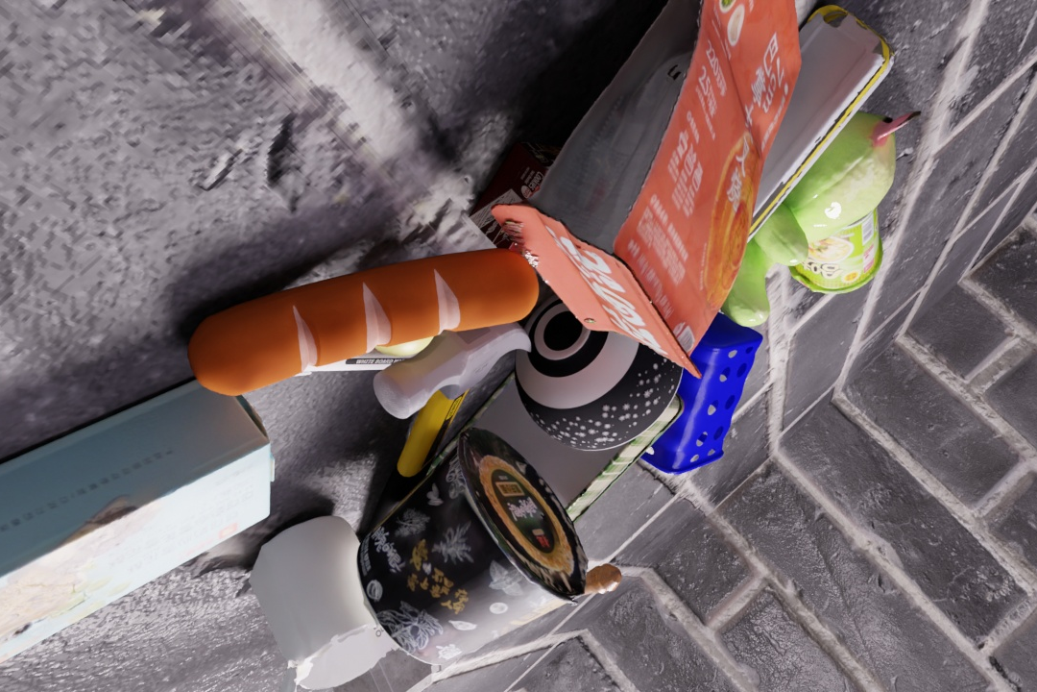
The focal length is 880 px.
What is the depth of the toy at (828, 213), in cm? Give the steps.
Edge pixels: (913, 111), (735, 322)
Actual size ≈ 21.6 cm
Apparent size = √((913 - 735)² + (322 - 111)²) = 276 px
Distance from the camera = focal length · actual size / apparent size = 880 · 21.6 / 276 = 68.9 cm
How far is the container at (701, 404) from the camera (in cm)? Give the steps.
Edge pixels: (744, 326), (674, 474)
Actual size ≈ 13.4 cm
Apparent size = √((744 - 674)² + (474 - 326)²) = 164 px
Distance from the camera = focal length · actual size / apparent size = 880 · 13.4 / 164 = 71.9 cm
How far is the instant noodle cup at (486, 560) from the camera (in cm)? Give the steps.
Edge pixels: (365, 596), (559, 498)
Actual size ≈ 14.8 cm
Apparent size = √((559 - 365)² + (596 - 498)²) = 217 px
Distance from the camera = focal length · actual size / apparent size = 880 · 14.8 / 217 = 60.0 cm
